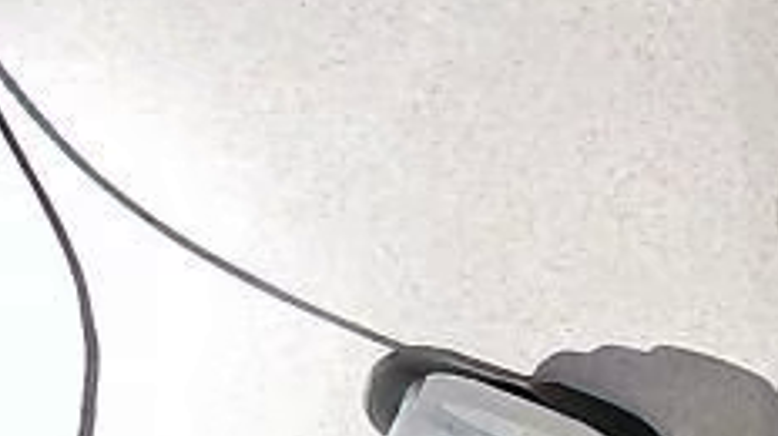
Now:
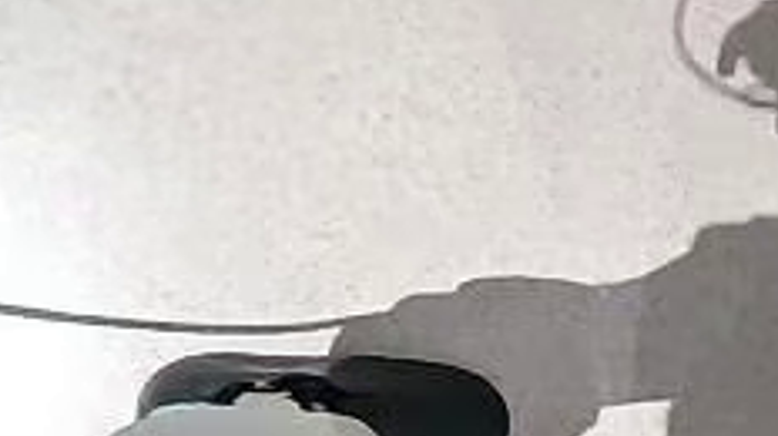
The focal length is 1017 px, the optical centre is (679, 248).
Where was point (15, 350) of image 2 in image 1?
[279, 308]
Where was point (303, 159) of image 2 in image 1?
[550, 199]
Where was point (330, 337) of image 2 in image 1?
[534, 362]
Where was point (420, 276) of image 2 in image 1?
[624, 326]
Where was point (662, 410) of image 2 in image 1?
out of view
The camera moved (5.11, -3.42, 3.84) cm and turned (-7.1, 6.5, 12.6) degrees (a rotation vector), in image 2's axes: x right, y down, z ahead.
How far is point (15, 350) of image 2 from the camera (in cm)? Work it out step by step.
In image 1: (279, 308)
Lens distortion: too large to triangulate
Depth: about 55.5 cm
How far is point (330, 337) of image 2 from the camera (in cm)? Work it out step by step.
In image 1: (534, 362)
Lens distortion: small
Without the rotation = (534, 362) rotated by (7.1, -6.5, -12.6) degrees = (431, 279)
Parallax in x = 431 - 330 = 101 px
Pixels from centre = 431 - 679 = -248 px
Depth = (focal length * move right - pixels from centre * move ahead) / parallax = (1017 * 5.11 - (-248) * 3.84) / 101 = (5196.87 - (-952.32)) / 101 = 6149.19 / 101 = 60.9 cm
